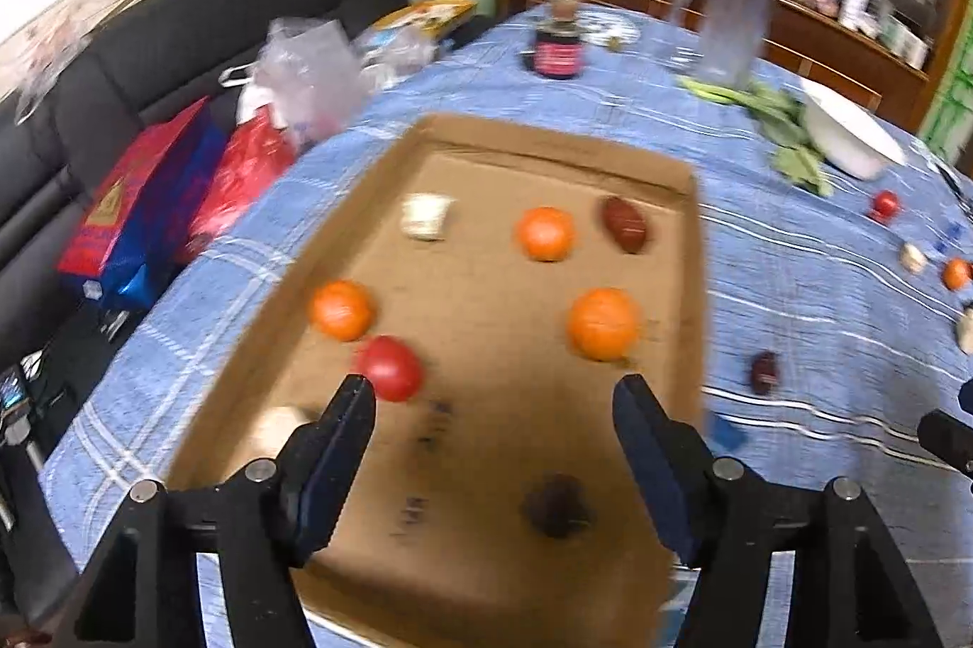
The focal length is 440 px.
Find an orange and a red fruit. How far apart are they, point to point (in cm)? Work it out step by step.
Orange: pixel (605, 318), depth ≈ 20.1 cm
Red fruit: pixel (384, 359), depth ≈ 18.6 cm
Difference across the image ≈ 10.3 cm
Depth difference = 20.1 - 18.6 = 1.5 cm
Distance = √(difference across the image² + depth difference²) = √(10.3² + 1.5²) = 10.4 cm
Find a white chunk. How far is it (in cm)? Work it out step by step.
Pixel: (424, 209)
Edge pixels: (422, 240), (429, 193)
Size in the image = √((429 - 422)² + (240 - 193)²) = 48 px
Actual size ≈ 2.8 cm
Distance from the camera = focal length · actual size / size in the image = 440 · 2.8 / 48 = 25.7 cm
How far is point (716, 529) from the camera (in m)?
0.059
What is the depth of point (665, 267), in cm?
26.1
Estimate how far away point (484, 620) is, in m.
0.134
